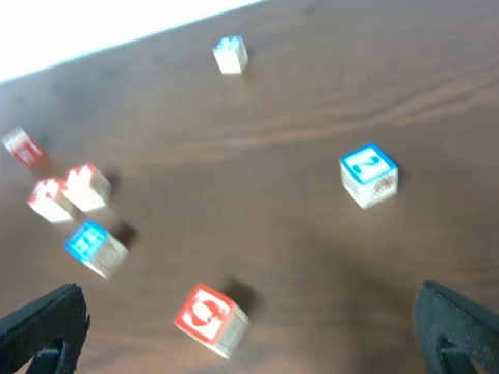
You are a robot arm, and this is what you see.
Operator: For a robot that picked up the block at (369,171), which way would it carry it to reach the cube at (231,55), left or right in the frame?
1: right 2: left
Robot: 2: left
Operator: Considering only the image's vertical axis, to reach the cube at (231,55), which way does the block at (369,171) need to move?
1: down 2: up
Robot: 2: up
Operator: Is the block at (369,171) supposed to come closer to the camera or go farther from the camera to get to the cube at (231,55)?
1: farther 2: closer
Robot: 1: farther
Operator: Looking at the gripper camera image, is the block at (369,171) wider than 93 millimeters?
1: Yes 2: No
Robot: 2: No
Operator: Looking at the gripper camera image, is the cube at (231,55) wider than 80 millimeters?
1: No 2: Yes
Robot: 1: No
